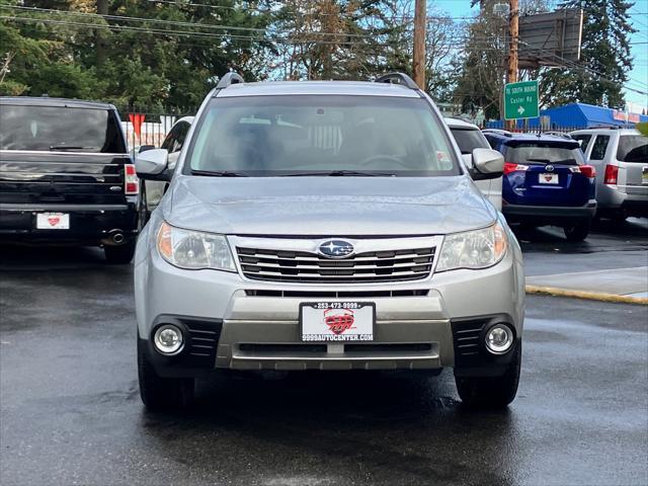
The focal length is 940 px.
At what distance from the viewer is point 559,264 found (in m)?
12.3

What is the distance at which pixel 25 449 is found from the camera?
437 cm

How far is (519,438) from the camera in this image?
15.1 feet

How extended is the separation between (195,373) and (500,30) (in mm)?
53828

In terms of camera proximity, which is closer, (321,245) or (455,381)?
(321,245)

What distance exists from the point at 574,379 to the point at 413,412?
4.44ft

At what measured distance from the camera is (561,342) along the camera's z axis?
6.96 metres

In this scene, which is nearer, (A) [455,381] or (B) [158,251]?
(B) [158,251]

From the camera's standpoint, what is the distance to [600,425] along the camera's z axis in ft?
15.9

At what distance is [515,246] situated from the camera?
15.7 ft

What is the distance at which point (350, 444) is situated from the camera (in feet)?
14.6

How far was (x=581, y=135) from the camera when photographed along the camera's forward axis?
18031mm

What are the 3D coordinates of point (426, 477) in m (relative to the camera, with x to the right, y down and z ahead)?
(0.44, 1.01, 4.05)

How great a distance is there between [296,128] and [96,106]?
5.36m

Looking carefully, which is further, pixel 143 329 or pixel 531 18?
pixel 531 18

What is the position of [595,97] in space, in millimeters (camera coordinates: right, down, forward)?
(19533, -10439, 67375)

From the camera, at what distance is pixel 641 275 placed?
10.6m

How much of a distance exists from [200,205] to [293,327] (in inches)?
33.5

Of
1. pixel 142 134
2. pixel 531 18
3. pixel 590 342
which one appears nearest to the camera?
pixel 590 342

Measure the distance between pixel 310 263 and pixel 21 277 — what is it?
640cm

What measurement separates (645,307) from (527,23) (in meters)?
28.1

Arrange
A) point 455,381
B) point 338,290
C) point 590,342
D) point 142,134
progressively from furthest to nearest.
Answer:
point 142,134 → point 590,342 → point 455,381 → point 338,290

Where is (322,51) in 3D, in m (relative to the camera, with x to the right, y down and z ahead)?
(-0.07, -9.42, 46.03)
